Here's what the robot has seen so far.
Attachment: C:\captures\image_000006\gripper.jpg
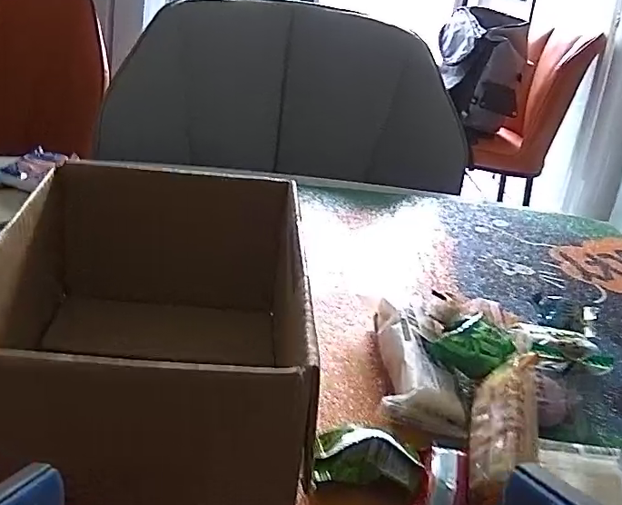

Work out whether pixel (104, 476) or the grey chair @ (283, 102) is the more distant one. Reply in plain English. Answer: My answer is the grey chair @ (283, 102).
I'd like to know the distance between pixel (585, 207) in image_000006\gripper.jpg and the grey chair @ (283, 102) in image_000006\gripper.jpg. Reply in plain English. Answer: roughly 1.543 metres
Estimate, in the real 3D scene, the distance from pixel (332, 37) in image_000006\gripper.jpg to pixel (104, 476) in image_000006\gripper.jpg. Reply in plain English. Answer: Roughly 0.752 metres.
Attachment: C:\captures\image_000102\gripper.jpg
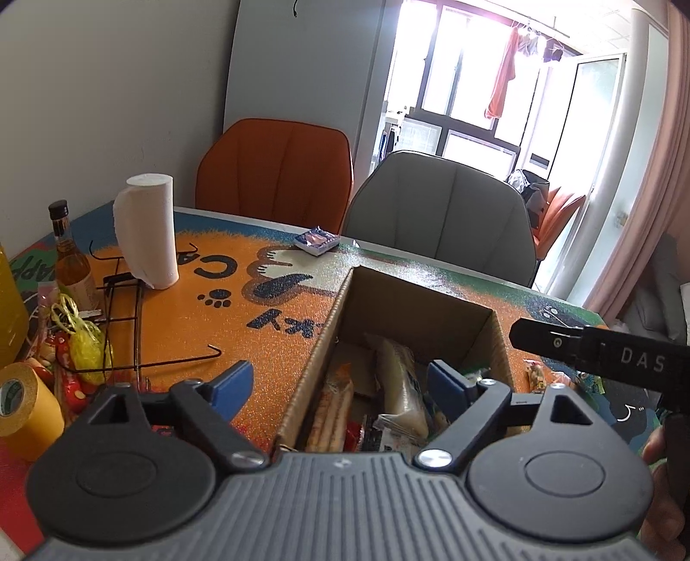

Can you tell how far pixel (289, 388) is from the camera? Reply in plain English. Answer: I'd say 0.306 metres.
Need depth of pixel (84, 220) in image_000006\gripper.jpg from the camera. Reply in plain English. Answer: Pixel (84, 220) in image_000006\gripper.jpg sits about 0.431 metres away.
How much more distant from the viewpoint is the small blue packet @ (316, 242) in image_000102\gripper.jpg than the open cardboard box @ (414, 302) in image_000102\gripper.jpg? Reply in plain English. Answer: About 0.215 metres.
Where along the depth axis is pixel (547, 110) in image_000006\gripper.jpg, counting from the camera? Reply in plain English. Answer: Estimated at 2.060 metres.
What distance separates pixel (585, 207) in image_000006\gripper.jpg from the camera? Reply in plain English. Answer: That's 2.125 metres.
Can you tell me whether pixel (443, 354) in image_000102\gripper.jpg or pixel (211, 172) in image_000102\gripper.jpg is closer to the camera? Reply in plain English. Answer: Looks like pixel (443, 354) in image_000102\gripper.jpg.
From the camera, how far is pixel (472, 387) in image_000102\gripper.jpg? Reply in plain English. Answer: It's about 0.102 metres away.
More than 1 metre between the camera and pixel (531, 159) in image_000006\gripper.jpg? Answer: yes
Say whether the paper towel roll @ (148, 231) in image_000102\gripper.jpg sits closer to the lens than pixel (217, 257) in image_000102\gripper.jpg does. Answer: yes
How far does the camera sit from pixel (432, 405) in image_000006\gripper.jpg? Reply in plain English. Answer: 0.379 metres from the camera.
